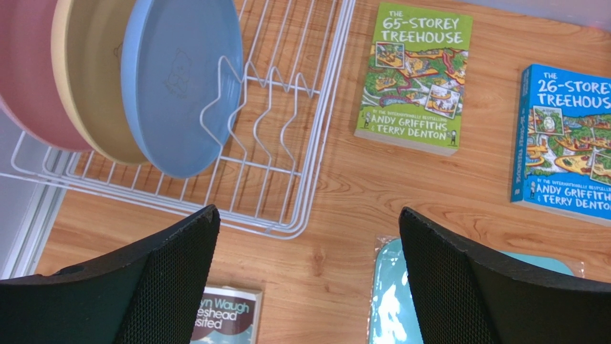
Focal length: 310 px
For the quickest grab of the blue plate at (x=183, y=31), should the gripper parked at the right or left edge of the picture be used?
left
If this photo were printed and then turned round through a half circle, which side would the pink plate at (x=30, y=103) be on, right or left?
right
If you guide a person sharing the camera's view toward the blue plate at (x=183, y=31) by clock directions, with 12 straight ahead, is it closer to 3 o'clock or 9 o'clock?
9 o'clock
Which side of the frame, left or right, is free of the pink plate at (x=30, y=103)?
right
